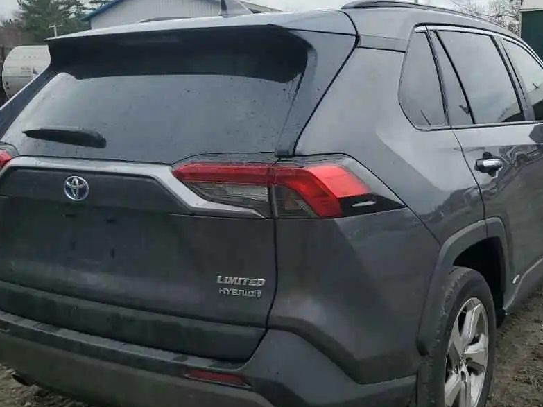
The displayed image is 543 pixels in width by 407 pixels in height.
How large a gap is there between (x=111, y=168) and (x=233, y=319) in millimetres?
668

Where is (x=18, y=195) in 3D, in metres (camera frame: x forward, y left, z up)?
(2.63, 0.95, 0.03)

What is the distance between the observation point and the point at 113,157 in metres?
2.40

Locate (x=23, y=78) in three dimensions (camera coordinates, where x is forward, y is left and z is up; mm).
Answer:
(24990, 8726, 4379)

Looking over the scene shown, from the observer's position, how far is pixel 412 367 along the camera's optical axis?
7.89 ft

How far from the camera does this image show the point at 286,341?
2119 mm

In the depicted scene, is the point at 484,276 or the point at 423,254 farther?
the point at 484,276

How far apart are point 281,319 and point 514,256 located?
5.31 feet

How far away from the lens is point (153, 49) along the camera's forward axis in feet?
8.46

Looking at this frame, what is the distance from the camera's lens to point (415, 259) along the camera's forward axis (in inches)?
93.9

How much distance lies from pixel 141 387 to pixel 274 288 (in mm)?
596

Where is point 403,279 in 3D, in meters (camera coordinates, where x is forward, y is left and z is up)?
(2.34, -0.46, -0.26)

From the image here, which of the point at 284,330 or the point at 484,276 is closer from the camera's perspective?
the point at 284,330

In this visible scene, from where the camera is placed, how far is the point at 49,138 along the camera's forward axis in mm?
2626

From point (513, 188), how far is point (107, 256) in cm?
192

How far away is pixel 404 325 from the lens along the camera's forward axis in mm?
2347

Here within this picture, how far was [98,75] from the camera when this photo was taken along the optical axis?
2718 mm

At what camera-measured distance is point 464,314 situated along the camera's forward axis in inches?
111

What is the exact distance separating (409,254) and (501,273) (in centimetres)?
96

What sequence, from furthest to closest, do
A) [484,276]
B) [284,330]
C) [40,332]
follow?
[484,276]
[40,332]
[284,330]

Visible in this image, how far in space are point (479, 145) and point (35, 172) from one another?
183 centimetres

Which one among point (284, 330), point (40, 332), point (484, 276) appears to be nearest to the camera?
point (284, 330)

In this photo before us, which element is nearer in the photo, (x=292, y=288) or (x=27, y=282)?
(x=292, y=288)
